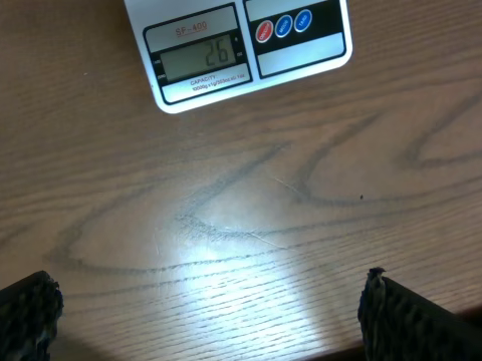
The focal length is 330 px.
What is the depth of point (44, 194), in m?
0.26
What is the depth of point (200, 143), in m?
0.26
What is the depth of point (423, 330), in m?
0.07
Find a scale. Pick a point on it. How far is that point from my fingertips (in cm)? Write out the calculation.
Where the fingertips would meet: pixel (209, 296), depth: about 9.5 cm
Scale: pixel (225, 49), depth: about 23.4 cm
Forward = object depth - fingertip depth = 23.4 - 9.5 = 13.9 cm
Right of the fingertips: about 1.0 cm
Down from the fingertips: about -12.8 cm
Total distance = sqrt(forward^2 + right^2 + down^2) = sqrt(13.9^2 + 1.0^2 + (-12.8)^2) = 18.9 cm
